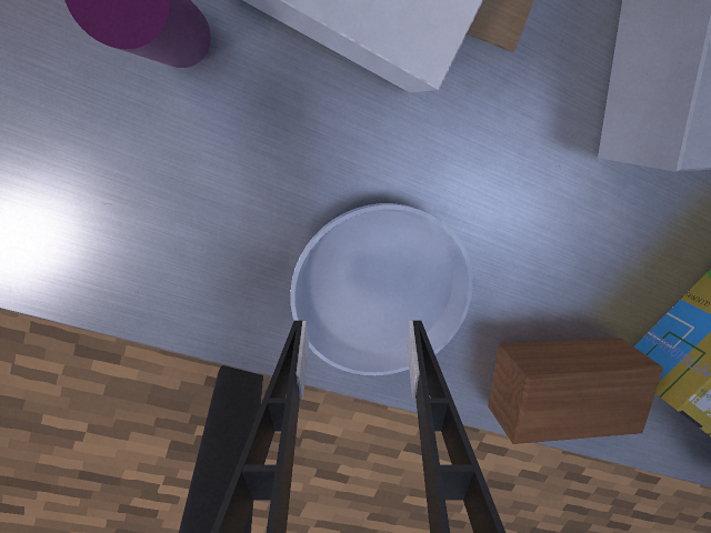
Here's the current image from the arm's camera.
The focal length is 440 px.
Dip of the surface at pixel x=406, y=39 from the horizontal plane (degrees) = 0
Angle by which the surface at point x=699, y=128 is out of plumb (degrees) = 90
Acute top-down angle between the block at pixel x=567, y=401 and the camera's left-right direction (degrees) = 2
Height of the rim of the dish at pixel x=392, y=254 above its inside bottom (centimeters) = 1
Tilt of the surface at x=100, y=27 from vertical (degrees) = 90
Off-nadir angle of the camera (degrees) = 22
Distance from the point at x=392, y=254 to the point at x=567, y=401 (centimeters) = 10
